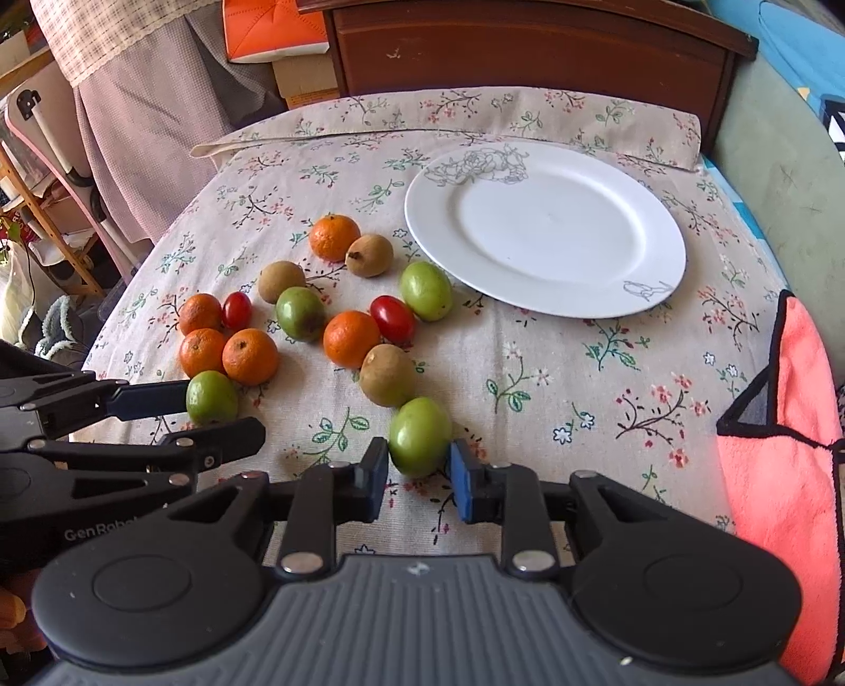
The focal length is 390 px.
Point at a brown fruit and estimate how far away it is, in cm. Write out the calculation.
Location: (388, 375)
Opposite edges: (385, 407), (390, 344)
Span in pixels = sqrt((390 - 385)**2 + (407 - 344)**2) = 63 px
Physical span ~ 3.0 cm
Distance from the camera = focal length * physical span / span in pixels = 390 * 3.0 / 63 = 18.6 cm
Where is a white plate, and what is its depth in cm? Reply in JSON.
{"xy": [543, 227], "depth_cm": 25.5}
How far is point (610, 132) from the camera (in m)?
0.32
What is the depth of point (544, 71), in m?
0.32
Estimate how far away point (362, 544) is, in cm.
15.9
